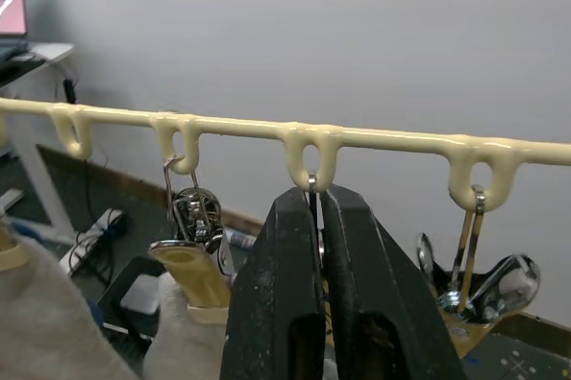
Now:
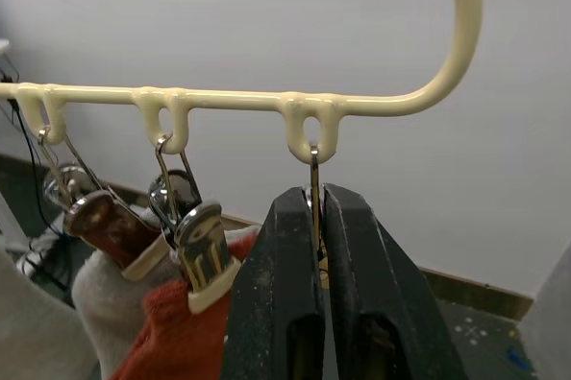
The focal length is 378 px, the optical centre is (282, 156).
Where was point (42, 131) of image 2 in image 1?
moved
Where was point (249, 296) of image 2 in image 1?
on the gripper
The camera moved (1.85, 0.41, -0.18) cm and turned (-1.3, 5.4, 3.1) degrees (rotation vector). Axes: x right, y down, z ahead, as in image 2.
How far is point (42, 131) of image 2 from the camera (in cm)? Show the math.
Match in image 1: it moved, so can't triangulate
Depth by eye ~ 13.8 cm
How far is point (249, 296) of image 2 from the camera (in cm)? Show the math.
Match in image 1: it moves with the camera, so can't triangulate
Depth by eye ~ 6.4 cm
